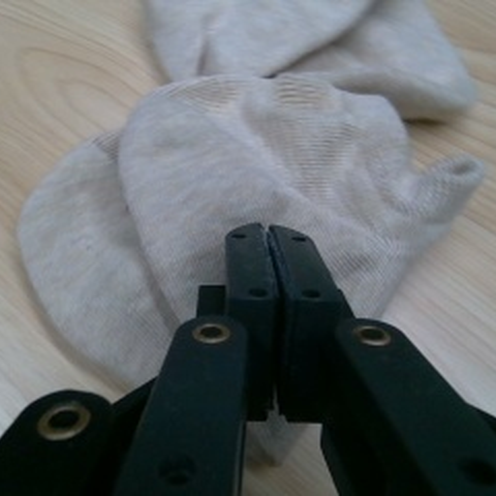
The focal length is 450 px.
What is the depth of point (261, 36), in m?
0.154
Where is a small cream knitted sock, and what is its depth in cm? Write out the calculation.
Position in the image: (240, 149)
Endpoints: (28, 269), (410, 162)
Apparent size = √((410 − 28)² + (269 − 162)²) = 397 px
Real size ≈ 10.6 cm
Depth = focal length × real size ÷ apparent size = 450 × 10.6 ÷ 397 = 12.0 cm
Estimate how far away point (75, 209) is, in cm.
10.5
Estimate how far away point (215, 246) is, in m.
0.100
